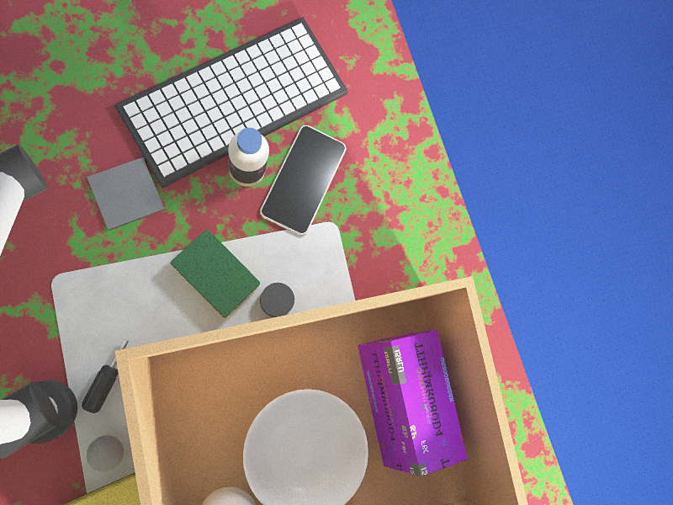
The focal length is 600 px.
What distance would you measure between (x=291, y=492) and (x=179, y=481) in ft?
0.469

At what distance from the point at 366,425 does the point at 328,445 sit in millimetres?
58

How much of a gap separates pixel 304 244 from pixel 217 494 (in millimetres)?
342

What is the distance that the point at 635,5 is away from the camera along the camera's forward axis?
2.079 meters

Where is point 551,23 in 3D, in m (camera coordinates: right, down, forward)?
(0.724, -0.772, 2.008)

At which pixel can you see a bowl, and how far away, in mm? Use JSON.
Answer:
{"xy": [305, 450], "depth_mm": 786}

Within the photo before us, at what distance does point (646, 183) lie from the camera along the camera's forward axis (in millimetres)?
1974

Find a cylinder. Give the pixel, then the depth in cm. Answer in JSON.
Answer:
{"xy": [277, 300], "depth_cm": 79.3}

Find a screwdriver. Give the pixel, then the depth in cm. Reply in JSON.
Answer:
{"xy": [102, 385], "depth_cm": 74.1}

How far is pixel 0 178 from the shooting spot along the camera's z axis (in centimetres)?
62.4

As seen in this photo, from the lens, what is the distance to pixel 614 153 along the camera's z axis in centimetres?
197.1

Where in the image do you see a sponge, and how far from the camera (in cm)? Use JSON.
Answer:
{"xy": [215, 273], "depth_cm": 77.9}

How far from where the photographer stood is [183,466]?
76.1cm

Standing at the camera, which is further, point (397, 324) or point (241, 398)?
point (397, 324)

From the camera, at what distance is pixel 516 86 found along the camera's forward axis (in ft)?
6.390

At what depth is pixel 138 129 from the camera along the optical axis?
0.809m

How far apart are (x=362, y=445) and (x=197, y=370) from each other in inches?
9.26

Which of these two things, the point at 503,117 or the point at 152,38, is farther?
the point at 503,117

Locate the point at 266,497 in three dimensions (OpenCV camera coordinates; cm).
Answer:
(-8.7, 30.3, 73.7)

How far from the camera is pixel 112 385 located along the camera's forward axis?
0.750 metres

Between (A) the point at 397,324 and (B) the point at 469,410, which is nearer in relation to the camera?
(B) the point at 469,410
